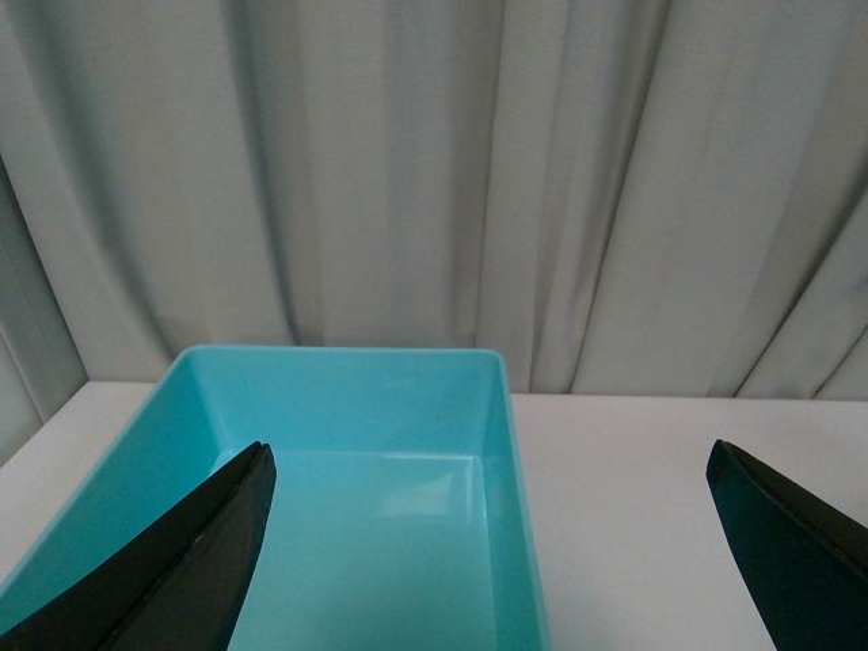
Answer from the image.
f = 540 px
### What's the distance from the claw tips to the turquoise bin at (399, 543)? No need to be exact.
12 in

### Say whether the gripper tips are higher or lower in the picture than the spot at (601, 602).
higher

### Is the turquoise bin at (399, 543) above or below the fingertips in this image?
below

